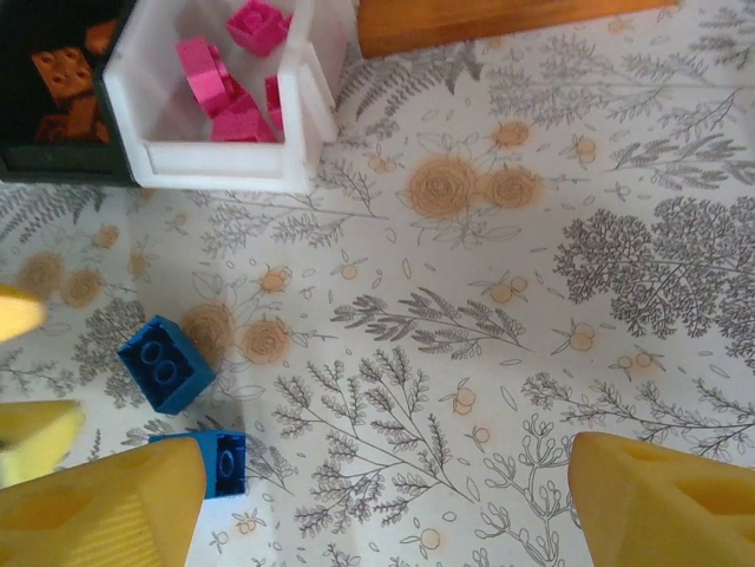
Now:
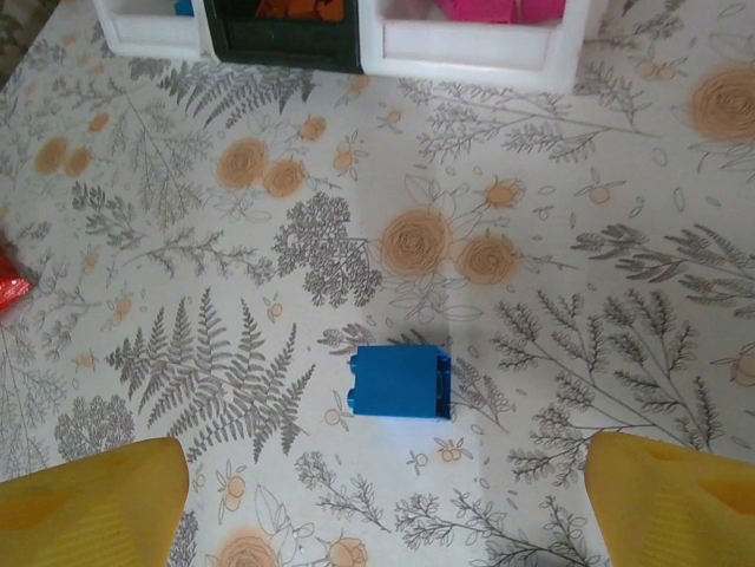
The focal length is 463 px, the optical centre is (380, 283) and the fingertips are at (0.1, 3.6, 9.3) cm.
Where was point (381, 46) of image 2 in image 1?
[149, 165]
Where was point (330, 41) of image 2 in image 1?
[104, 161]
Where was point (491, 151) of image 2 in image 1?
[263, 243]
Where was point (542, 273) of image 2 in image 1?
[309, 346]
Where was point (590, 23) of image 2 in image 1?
[315, 136]
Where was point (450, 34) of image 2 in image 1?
[206, 153]
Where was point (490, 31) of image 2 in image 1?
[236, 149]
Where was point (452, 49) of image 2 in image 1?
[210, 164]
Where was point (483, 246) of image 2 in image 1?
[261, 329]
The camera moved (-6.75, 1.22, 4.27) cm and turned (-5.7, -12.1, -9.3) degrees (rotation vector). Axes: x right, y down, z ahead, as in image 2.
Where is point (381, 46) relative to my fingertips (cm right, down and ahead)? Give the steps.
Same point in image 1: (149, 165)
Lens distortion: small
Without the rotation = (149, 165) rotated by (5.7, 12.1, 9.3) degrees = (279, 98)
Disparity in x = 279 - 381 = -102 px
Pixels from centre = 279 - 380 = -101 px
Depth = (focal length × move right - pixels from centre × move ahead) / disparity = (463 × (-6.75) - (-101) × 4.27) / (-102) = (-3125.25 - (-431.27)) / (-102) = -2693.98 / (-102) = 26.4 cm
Right of the camera = (x - centre x) × depth / focal length = (381 - 380) × 26.4 / 463 = 0.1 cm
Down from the camera = (y - centre y) × depth / focal length = (46 - 283) × 26.4 / 463 = -13.5 cm
From the fingertips = (right, down, depth) - fingertips = (0.1, -13.5, 26.4) - (0.1, 3.6, 9.3) = (0.0, -17.1, 17.1) cm
Is that point where the fingertips would close? no
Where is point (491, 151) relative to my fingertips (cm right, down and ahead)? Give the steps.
Same point in image 1: (263, 243)
Lens distortion: small
Without the rotation = (263, 243) rotated by (5.7, 12.1, 9.3) degrees = (373, 188)
Disparity in x = 373 - 491 = -118 px
Pixels from centre = 373 - 380 = -7 px
Depth = (focal length × move right - pixels from centre × move ahead) / disparity = (463 × (-6.75) - (-7) × 4.27) / (-118) = (-3125.25 - (-29.89)) / (-118) = -3095.36 / (-118) = 26.2 cm
Right of the camera = (x - centre x) × depth / focal length = (491 - 380) × 26.2 / 463 = 6.3 cm
Down from the camera = (y - centre y) × depth / focal length = (151 - 283) × 26.2 / 463 = -7.5 cm
From the fingertips = (right, down, depth) - fingertips = (6.3, -7.5, 26.2) - (0.1, 3.6, 9.3) = (6.2, -11.1, 16.9) cm
Is that point where the fingertips would close? no
